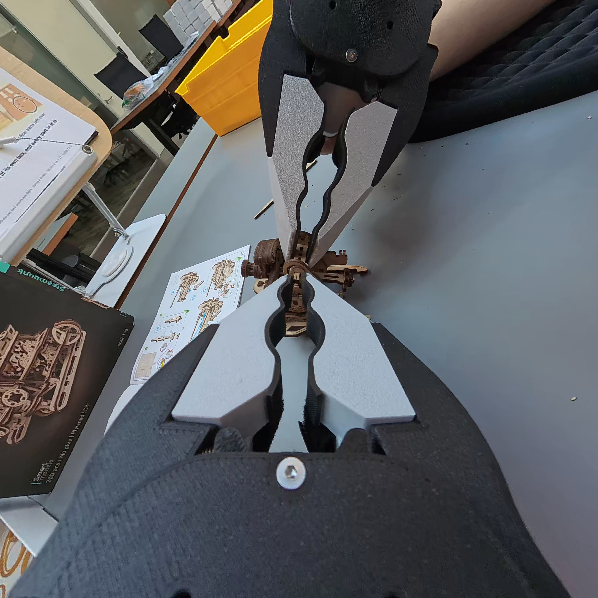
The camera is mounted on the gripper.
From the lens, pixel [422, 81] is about 136mm away.
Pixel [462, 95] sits 213mm from the camera.
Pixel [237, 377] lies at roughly 75mm from the camera.
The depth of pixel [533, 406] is 119mm.
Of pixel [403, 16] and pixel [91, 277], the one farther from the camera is pixel [91, 277].
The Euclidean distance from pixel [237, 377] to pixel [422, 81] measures 176mm.
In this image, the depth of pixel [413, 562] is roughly 40mm.
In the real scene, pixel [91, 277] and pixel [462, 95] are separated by 1432mm, point to point.
